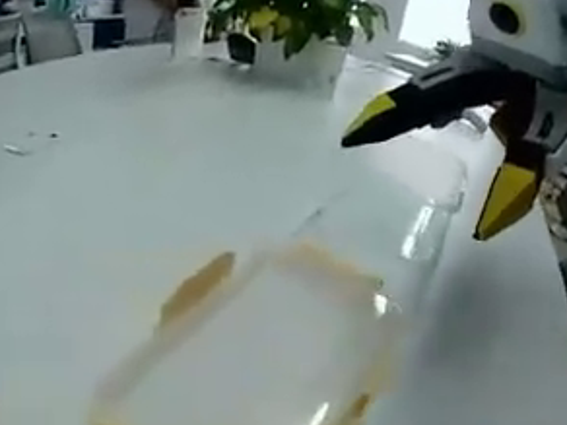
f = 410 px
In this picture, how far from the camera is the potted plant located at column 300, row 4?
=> 77.9 cm
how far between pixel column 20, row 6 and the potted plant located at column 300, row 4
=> 441.0 cm
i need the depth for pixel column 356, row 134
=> 28.1 cm
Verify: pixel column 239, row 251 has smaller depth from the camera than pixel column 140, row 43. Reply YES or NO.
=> YES
